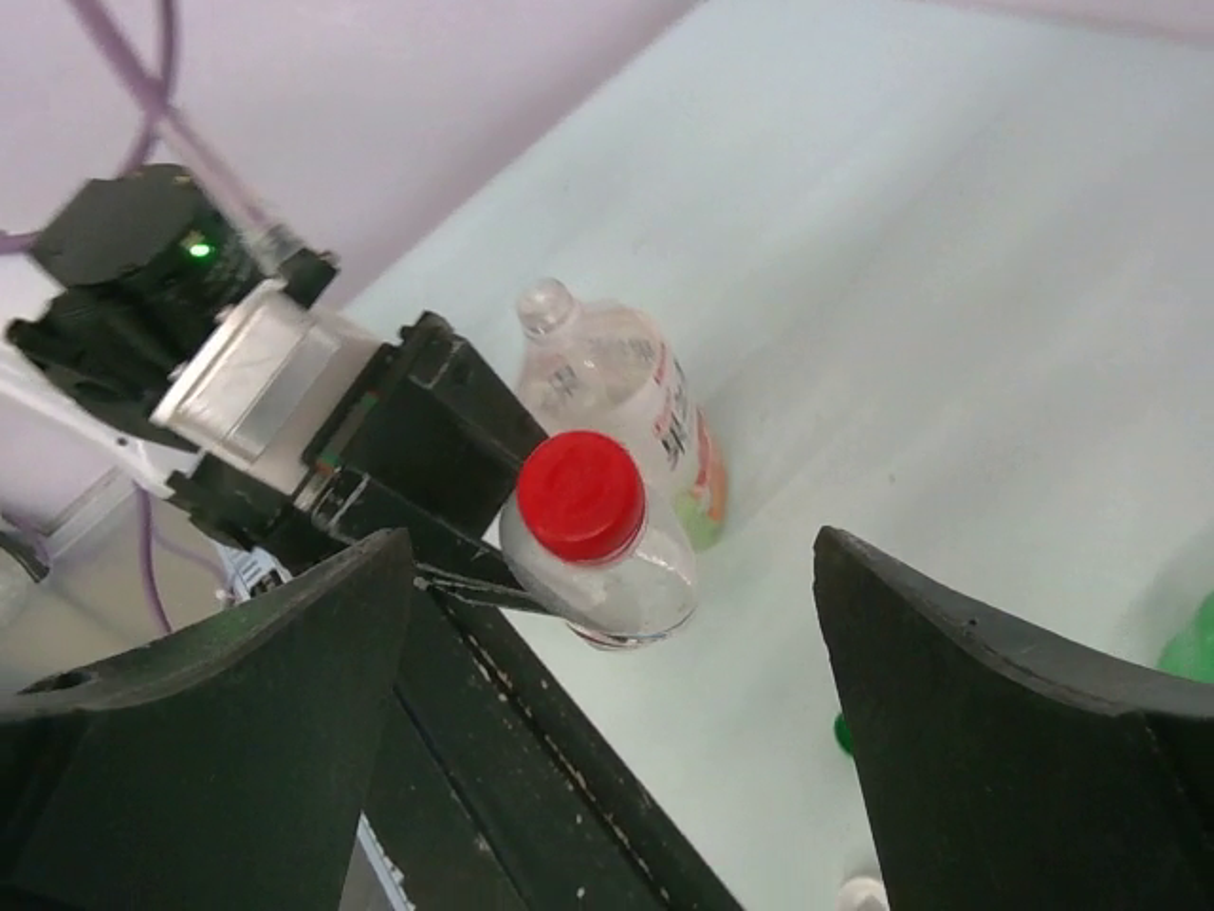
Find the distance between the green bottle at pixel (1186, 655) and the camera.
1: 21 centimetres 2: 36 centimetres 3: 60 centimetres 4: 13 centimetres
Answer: 2
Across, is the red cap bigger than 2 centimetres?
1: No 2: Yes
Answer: 2
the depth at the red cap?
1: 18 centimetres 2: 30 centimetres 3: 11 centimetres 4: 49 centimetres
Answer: 1
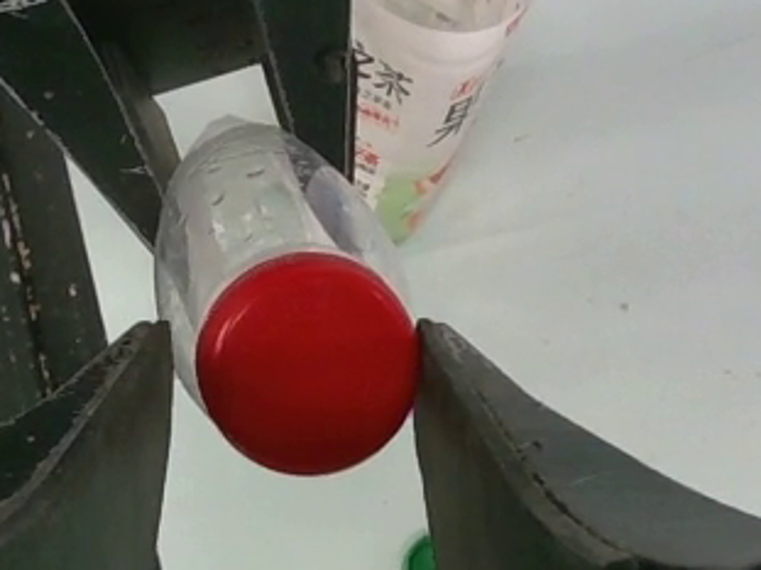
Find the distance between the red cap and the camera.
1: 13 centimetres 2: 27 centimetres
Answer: 1
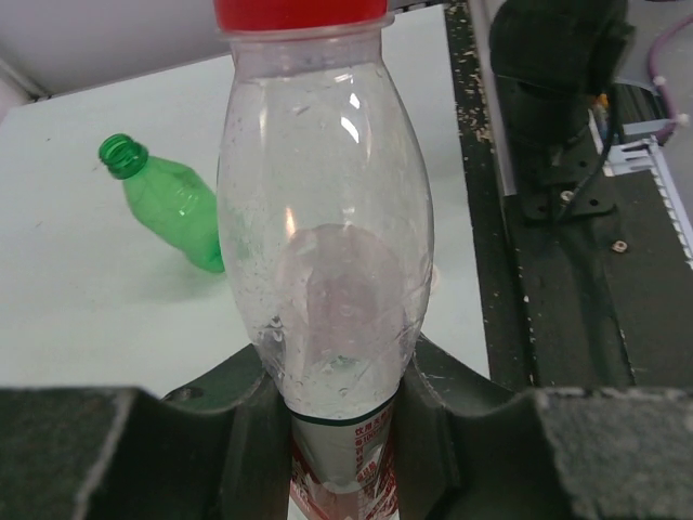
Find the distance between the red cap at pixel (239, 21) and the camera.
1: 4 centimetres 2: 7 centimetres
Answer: 2
